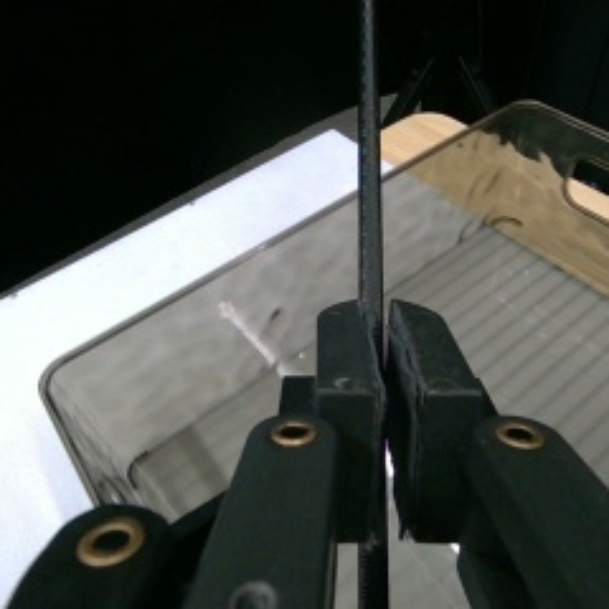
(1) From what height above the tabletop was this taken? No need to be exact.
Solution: 226 mm
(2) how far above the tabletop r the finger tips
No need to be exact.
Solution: 137 mm
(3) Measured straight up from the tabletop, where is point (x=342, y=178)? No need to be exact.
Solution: 0 mm
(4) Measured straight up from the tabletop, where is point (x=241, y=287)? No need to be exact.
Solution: 58 mm
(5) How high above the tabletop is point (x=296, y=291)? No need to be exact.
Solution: 38 mm
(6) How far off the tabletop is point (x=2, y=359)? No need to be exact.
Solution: 0 mm
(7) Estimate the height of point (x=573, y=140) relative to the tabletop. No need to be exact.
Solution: 63 mm
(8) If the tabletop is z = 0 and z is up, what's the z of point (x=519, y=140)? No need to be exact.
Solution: 52 mm
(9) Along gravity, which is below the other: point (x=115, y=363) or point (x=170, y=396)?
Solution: Point (x=170, y=396)
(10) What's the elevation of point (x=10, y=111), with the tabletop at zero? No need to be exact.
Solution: 21 mm
